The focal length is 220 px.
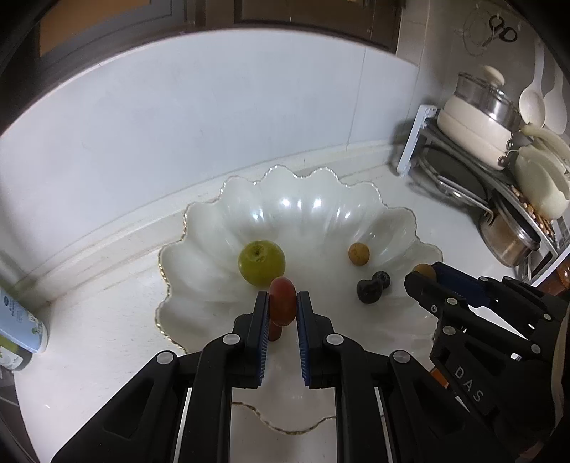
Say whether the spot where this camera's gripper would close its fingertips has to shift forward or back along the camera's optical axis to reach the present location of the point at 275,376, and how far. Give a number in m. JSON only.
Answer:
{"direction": "forward", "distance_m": 0.040}

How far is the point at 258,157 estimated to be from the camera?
286mm

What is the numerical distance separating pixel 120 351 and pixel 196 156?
25.1 centimetres

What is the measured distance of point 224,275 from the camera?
235mm

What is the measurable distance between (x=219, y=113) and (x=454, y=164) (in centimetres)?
53.6

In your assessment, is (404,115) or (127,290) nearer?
(127,290)

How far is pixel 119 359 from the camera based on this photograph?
6.77 inches

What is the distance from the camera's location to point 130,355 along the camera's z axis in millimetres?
178

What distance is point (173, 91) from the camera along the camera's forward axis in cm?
16.2

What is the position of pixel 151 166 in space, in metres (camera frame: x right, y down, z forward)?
(-0.150, -0.086, 0.209)

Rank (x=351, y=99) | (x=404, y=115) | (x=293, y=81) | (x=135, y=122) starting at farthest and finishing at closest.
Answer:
(x=404, y=115), (x=351, y=99), (x=293, y=81), (x=135, y=122)

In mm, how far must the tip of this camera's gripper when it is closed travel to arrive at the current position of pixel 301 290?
111

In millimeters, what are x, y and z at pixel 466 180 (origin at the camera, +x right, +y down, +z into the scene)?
(429, -144, 362)

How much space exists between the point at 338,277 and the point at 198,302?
15.7 cm

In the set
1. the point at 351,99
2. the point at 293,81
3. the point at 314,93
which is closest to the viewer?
the point at 293,81

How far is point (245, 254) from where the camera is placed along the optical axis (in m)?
0.213

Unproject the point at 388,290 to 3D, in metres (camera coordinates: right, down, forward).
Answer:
(0.123, 0.057, 0.231)

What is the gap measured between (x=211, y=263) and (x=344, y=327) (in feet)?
0.521

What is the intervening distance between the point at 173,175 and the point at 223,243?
10.5 cm

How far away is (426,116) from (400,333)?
1.233 ft

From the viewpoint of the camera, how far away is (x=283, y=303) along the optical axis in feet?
0.385

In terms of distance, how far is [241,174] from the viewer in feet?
0.947

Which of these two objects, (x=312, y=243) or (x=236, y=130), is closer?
(x=236, y=130)

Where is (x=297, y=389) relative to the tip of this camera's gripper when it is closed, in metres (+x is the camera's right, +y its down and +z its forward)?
(0.013, 0.089, 0.023)

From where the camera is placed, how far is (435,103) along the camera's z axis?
38.1 centimetres

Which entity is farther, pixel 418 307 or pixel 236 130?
pixel 236 130

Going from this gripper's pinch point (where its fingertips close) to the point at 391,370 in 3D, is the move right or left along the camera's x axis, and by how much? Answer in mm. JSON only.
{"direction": "right", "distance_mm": 38}
